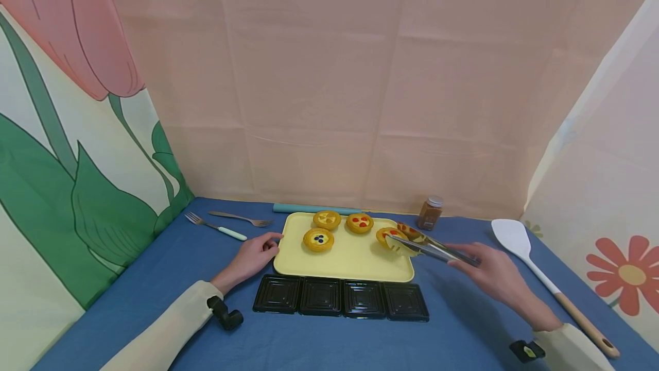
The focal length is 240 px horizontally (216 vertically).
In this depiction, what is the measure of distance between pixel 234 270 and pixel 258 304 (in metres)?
0.083

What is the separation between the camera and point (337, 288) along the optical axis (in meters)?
0.495

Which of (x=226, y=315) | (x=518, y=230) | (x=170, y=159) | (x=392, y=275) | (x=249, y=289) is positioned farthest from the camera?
(x=518, y=230)

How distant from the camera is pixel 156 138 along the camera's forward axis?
1.889ft

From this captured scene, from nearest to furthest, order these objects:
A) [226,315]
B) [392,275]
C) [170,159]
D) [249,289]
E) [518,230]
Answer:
1. [226,315]
2. [249,289]
3. [392,275]
4. [170,159]
5. [518,230]

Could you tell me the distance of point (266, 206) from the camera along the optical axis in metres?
0.728

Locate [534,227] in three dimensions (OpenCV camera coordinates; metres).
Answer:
(0.597, 0.139, 0.725)

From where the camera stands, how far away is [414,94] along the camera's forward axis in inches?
21.42

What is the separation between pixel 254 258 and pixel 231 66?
0.441 meters

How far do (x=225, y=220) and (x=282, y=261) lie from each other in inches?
8.83

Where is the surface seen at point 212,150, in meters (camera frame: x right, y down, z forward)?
(-0.314, -0.101, 0.630)

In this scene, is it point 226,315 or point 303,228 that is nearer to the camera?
point 226,315

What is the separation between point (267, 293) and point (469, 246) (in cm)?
40.6

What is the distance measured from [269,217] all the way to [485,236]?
0.629 m

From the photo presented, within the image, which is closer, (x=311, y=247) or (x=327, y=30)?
(x=327, y=30)

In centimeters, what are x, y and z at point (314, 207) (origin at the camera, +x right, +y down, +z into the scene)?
(-5.9, 7.6, 74.0)

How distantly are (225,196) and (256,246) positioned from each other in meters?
0.294

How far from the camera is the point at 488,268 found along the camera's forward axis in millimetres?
413

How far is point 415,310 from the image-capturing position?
470mm

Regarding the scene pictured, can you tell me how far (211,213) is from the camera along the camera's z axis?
2.228 ft

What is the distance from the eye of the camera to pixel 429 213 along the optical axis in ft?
2.180

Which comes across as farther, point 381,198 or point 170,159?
point 381,198

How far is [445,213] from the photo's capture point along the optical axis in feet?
2.574
